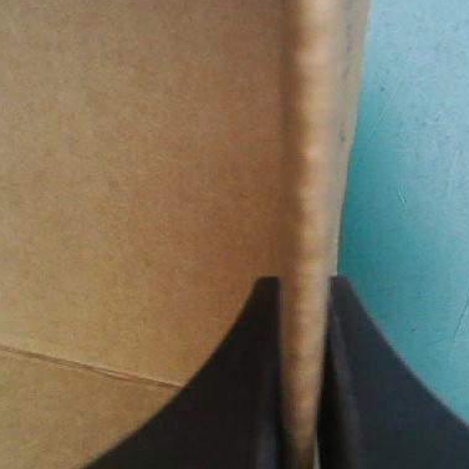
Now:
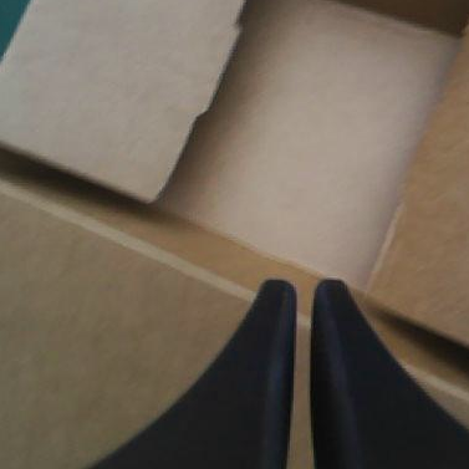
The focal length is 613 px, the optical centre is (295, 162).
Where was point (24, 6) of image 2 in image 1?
out of view
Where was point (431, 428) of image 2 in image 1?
on the gripper
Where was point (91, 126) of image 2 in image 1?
out of view
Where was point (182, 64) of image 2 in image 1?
out of view
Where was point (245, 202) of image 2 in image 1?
out of view
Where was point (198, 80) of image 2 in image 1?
out of view
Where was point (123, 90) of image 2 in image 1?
out of view
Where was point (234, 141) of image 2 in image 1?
out of view
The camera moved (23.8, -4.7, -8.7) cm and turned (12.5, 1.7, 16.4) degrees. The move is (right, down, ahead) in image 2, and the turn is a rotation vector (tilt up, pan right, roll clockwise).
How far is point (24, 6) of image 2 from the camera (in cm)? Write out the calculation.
Same point in image 1: out of view, so can't triangulate
Depth by eye: about 44.6 cm
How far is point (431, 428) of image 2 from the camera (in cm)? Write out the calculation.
Same point in image 1: it moves with the camera, so can't triangulate
Depth by eye: about 7.2 cm
